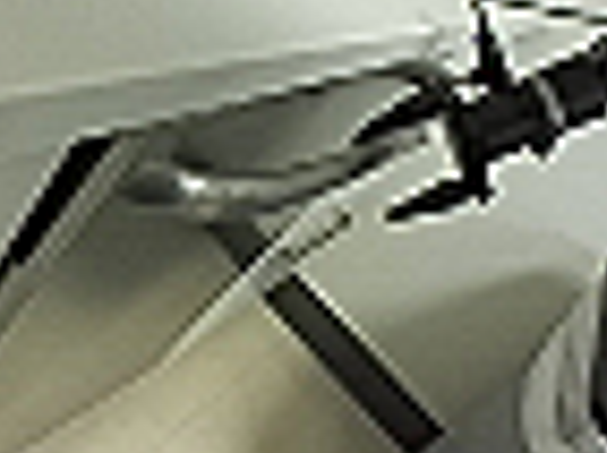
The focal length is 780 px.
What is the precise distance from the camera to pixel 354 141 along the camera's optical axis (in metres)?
0.710

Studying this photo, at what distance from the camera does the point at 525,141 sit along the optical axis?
720 millimetres

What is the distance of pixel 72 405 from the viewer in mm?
1012

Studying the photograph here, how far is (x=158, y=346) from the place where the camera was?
45.46 inches

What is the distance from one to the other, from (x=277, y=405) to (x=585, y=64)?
1.046 m

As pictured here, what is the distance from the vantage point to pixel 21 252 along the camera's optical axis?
48.2 cm

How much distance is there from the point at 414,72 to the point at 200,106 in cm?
34.6

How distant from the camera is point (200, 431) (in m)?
1.417

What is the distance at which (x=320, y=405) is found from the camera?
5.391 ft

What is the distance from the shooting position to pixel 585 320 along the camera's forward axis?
115.6 cm

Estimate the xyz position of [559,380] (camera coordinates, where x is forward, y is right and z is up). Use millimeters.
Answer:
(1055, 341, -204)

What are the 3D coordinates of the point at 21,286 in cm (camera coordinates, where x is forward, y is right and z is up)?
(51.3, -18.7, -3.9)

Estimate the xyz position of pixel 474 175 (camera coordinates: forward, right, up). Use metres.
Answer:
(0.731, 0.160, 0.049)

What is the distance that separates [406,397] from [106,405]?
0.632 m

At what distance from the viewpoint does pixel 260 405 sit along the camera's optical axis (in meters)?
1.544

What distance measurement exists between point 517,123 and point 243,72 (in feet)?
1.208
